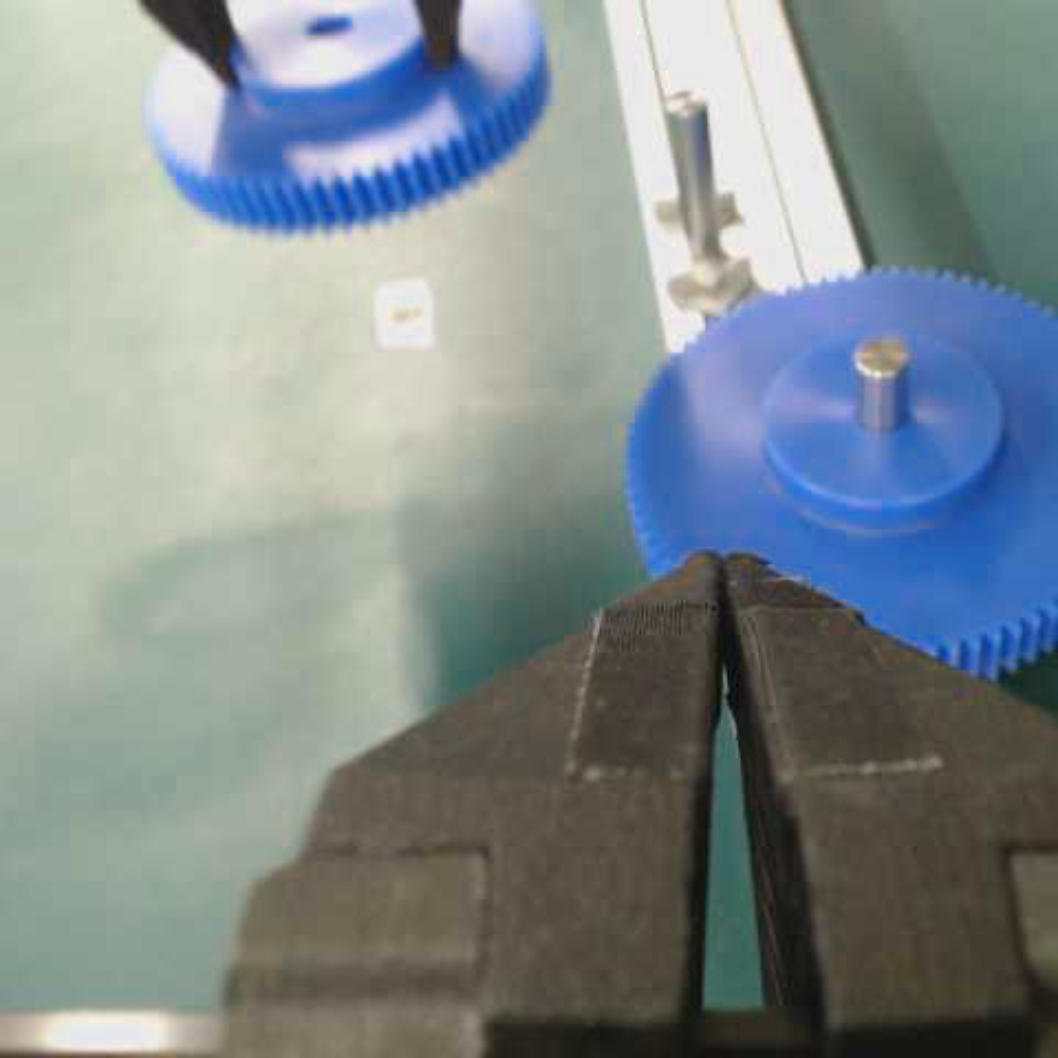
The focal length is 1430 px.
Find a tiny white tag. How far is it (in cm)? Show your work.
Location: (402, 316)
Edges: (373, 314), (433, 314)
Apparent span = 433 - 373 = 60 px
Actual span ≈ 2.0 cm
Depth = focal length × actual span / apparent span = 1430 × 2.0 / 60 = 47.7 cm
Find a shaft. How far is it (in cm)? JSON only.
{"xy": [688, 166], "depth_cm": 38.5}
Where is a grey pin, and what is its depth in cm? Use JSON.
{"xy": [882, 375], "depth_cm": 30.5}
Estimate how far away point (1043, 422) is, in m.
0.329
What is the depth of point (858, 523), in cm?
31.2
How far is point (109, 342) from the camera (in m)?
0.462
